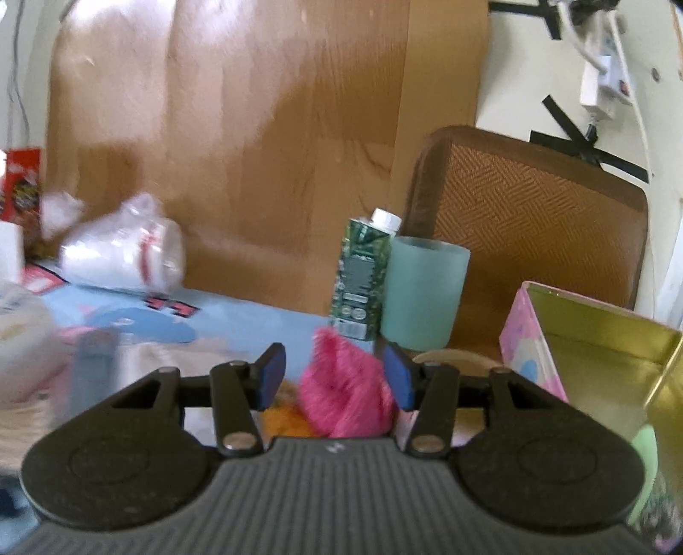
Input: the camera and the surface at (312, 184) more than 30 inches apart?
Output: no
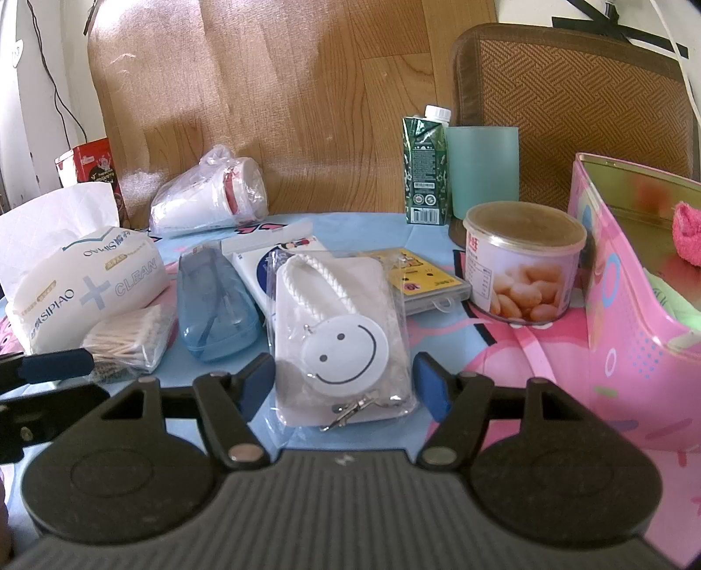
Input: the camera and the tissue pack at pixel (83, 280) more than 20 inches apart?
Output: no
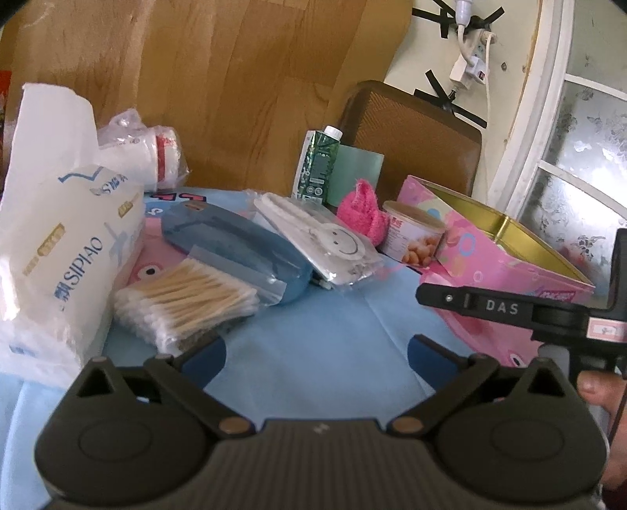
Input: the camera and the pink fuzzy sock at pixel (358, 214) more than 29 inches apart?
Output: no
